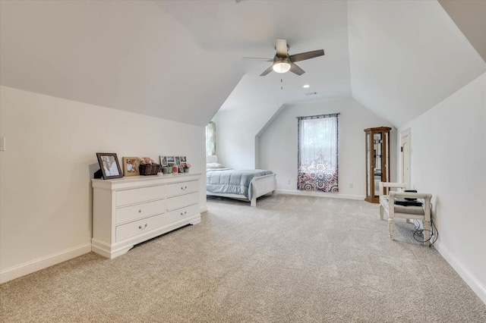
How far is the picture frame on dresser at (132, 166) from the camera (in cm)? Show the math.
Edge pixels: (131, 156), (131, 176)
True size ~ 26.3 cm
Size in pixels = 176 - 156 = 20 px
Focal length ~ 210 px
Depth = focal length * true size / size in pixels = 210 * 26.3 / 20 = 276.1 cm
